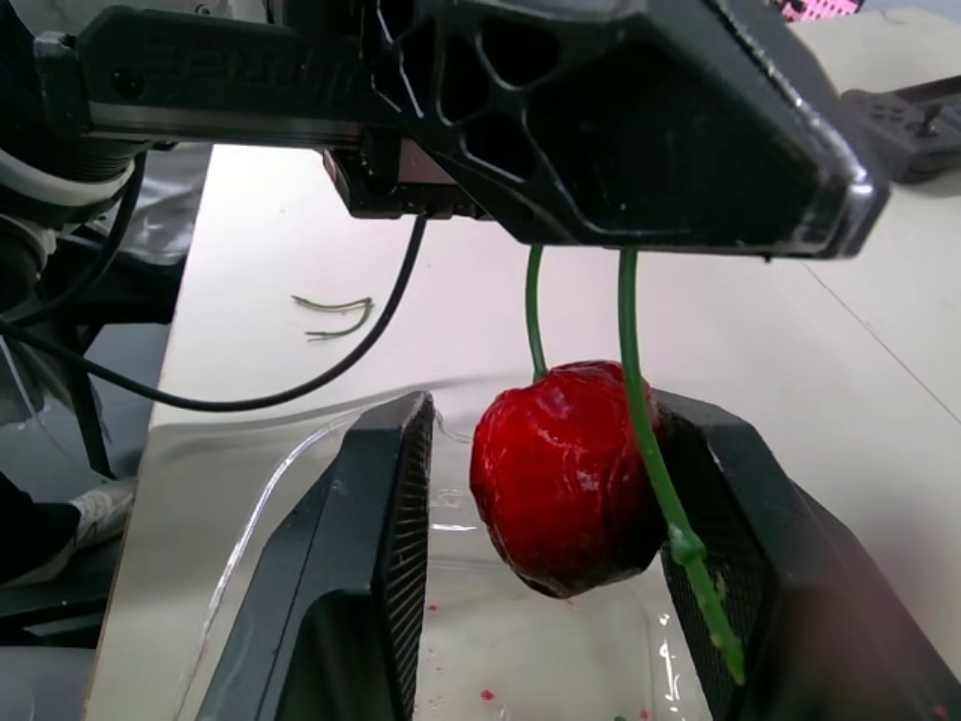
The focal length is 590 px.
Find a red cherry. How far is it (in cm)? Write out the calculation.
Position in the image: (562, 491)
Endpoints: (533, 383), (590, 587)
Span in pixels = sqrt((590 - 533)^2 + (587 - 383)^2) = 212 px
True span: about 2.6 cm
Depth = focal length * true span / span in pixels = 590 * 2.6 / 212 = 7.2 cm
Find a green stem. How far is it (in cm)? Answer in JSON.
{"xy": [688, 552], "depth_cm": 6.1}
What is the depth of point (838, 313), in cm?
32.6
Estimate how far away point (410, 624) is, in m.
0.073
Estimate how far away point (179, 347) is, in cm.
34.9
